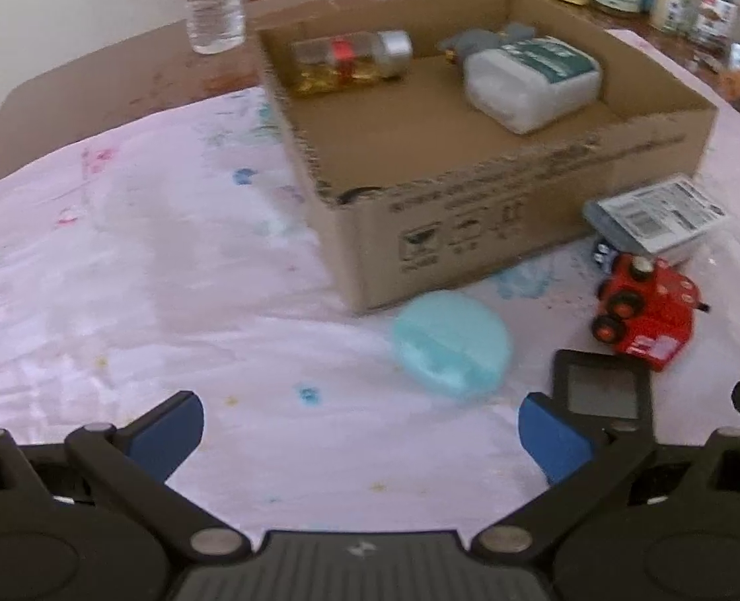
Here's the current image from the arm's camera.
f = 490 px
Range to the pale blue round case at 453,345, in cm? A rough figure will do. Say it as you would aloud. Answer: twenty-one centimetres
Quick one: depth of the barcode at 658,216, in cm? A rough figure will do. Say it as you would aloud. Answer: twenty-three centimetres
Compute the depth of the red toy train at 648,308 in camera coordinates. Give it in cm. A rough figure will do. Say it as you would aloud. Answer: twenty centimetres
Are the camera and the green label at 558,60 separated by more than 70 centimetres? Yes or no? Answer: no
